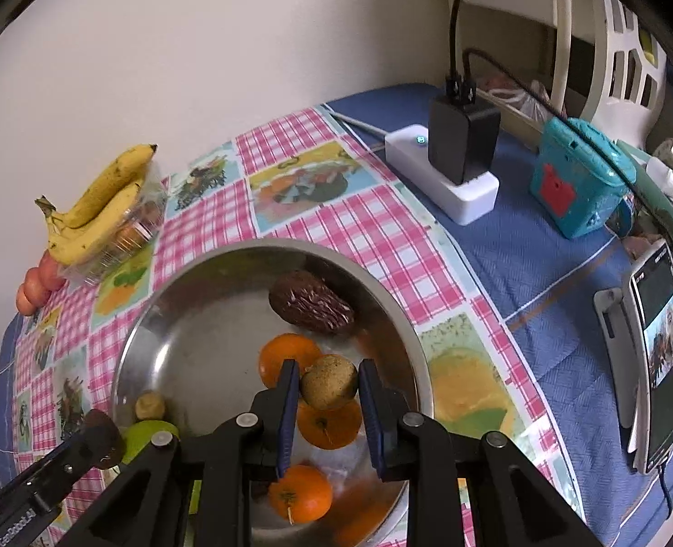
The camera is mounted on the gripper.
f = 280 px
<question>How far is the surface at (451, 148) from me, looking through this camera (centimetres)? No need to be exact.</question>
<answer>about 18 centimetres</answer>
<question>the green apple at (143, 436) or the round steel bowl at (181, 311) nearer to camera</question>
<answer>the green apple</answer>
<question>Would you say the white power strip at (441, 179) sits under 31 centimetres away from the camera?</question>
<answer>yes</answer>
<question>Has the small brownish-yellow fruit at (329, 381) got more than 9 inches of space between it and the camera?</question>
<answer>no</answer>
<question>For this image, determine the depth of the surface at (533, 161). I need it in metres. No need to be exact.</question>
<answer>about 0.24 metres</answer>
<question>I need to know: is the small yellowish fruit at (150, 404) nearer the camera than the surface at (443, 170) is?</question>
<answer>yes</answer>
